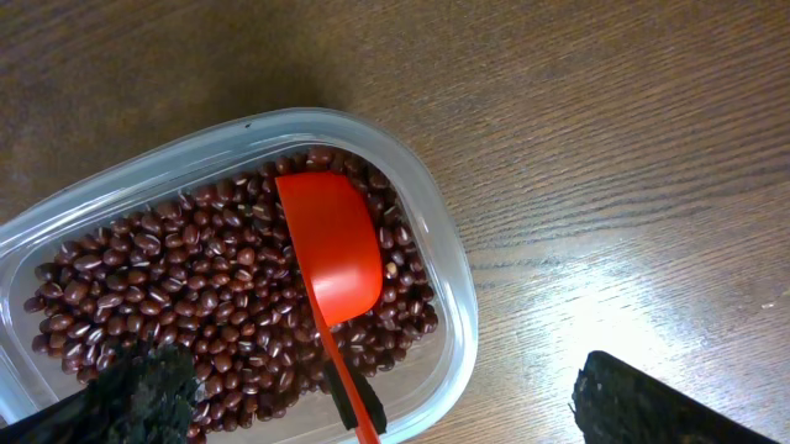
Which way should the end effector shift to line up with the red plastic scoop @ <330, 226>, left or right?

left

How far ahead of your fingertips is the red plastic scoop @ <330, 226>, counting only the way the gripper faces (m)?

0.054

